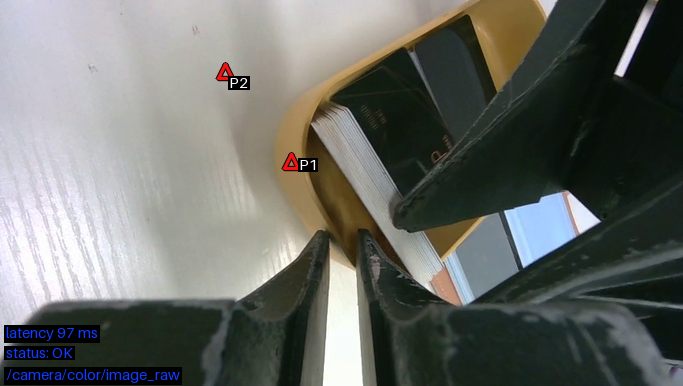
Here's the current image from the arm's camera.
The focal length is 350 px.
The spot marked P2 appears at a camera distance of 157 mm.
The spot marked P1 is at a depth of 150 mm.
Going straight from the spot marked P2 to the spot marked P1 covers 52 mm.
